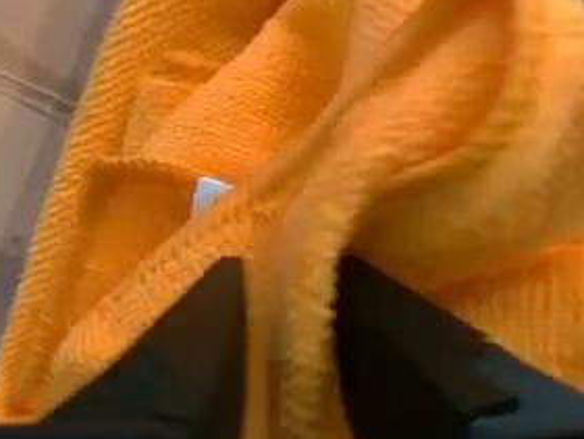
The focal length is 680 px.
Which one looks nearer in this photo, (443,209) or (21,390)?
(443,209)

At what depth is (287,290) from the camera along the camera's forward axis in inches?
3.73

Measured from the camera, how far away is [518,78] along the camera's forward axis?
0.307 feet

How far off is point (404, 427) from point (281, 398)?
2.1cm

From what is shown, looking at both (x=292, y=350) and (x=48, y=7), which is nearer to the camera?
(x=292, y=350)

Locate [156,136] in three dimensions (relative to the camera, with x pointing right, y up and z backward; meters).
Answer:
(-0.029, 0.018, -0.142)

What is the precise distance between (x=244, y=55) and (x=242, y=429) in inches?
3.02

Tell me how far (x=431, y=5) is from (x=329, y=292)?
0.046 meters

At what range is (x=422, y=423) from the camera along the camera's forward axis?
7.4cm

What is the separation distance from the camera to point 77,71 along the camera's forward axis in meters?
0.163

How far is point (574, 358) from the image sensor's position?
109 mm

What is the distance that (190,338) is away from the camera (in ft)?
0.249

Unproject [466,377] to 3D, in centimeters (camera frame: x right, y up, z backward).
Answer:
(1.7, -1.5, -7.0)

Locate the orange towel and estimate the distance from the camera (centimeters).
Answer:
(429, 125), 9.7 centimeters

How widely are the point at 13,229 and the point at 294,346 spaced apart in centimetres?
10.8

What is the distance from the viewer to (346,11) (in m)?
0.126

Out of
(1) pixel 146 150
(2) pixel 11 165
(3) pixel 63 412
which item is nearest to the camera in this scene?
(3) pixel 63 412

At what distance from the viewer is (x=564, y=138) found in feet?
0.309
